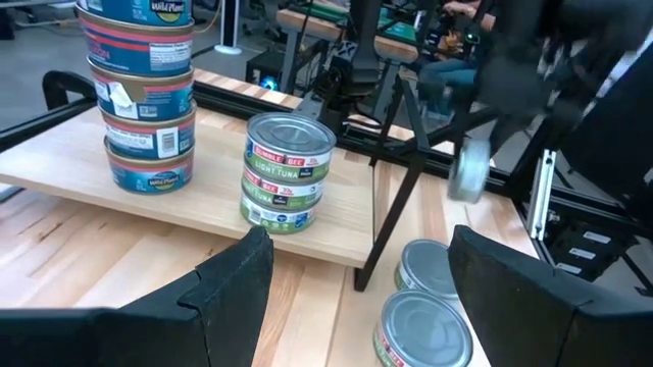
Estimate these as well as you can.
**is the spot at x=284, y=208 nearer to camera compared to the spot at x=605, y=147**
Yes.

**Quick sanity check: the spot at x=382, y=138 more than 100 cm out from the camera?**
No.

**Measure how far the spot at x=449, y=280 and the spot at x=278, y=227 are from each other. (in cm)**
19.7

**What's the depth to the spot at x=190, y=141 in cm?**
34.0

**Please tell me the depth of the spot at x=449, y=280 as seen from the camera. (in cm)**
36.2

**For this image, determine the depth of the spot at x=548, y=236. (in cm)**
64.6

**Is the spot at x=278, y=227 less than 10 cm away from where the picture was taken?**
No.

